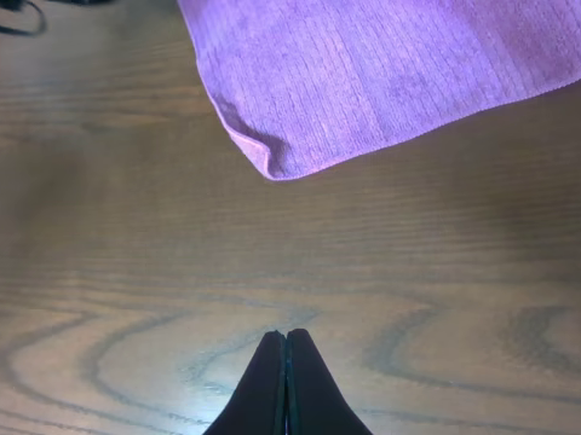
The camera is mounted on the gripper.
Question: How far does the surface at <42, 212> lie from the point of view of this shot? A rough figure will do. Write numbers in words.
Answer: Thirty-eight centimetres.

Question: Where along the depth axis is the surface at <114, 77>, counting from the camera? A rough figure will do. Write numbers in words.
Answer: Forty centimetres.

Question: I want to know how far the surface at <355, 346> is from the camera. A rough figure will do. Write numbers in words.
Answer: Twenty-eight centimetres.

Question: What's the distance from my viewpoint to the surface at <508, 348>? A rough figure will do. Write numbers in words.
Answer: Twenty-six centimetres.

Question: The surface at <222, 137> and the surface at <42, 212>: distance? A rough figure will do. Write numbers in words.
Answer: Twenty centimetres.

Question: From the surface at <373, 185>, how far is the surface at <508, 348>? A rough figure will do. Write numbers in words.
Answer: Fourteen centimetres.

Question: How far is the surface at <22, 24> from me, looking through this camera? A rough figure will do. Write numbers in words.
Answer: Forty-six centimetres.

